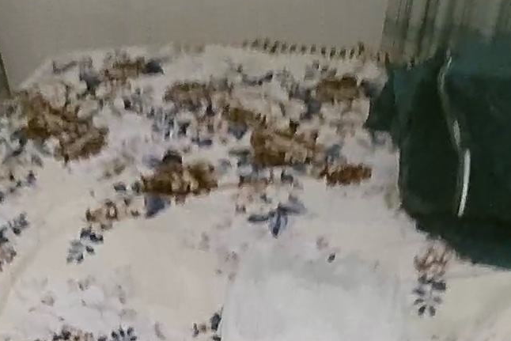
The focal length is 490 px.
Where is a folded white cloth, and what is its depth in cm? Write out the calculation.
Pixel: (313, 335)
Endpoints: (222, 318), (407, 336)
Size in pixels = √((407 - 222)² + (336 - 318)²) = 186 px
Actual size ≈ 26.8 cm
Distance = focal length · actual size / size in pixels = 490 · 26.8 / 186 = 70.6 cm
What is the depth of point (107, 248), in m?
0.815
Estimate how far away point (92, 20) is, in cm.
161.0
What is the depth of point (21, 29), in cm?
165.7
